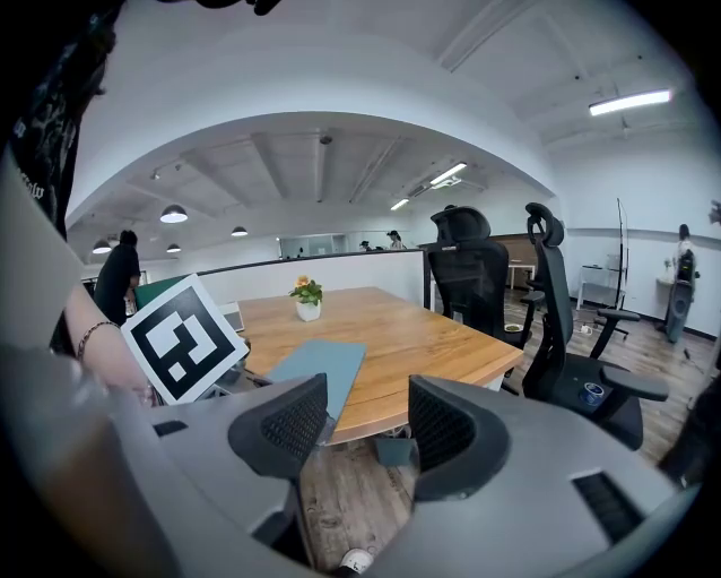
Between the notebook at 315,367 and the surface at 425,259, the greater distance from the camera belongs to the surface at 425,259.
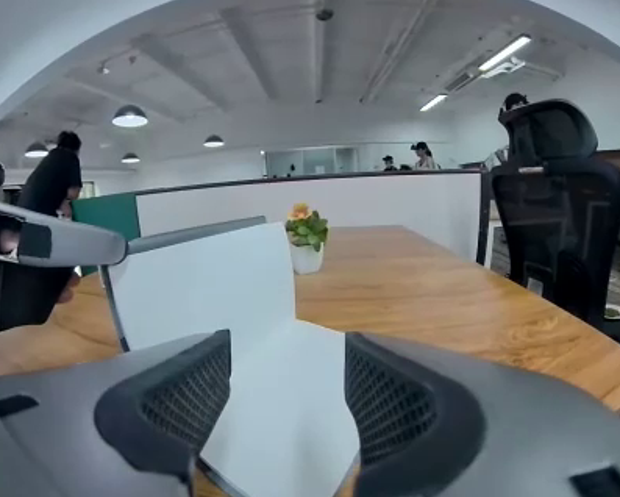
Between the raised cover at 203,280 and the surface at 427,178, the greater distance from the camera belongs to the surface at 427,178.
